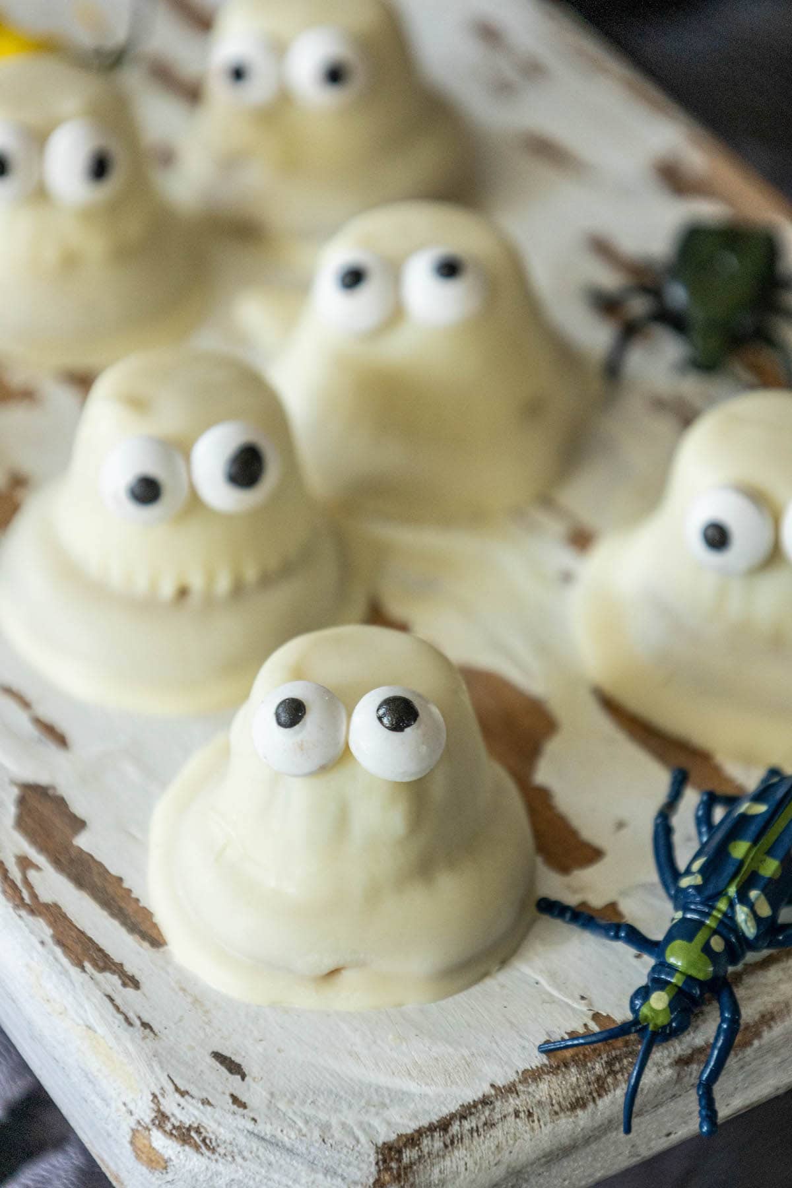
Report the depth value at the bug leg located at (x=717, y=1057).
25.3 cm.
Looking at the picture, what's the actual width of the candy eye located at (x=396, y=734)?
1.1 cm.
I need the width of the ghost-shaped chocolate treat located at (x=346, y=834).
4.4 cm.
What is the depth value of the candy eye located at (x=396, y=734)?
24.6 cm.
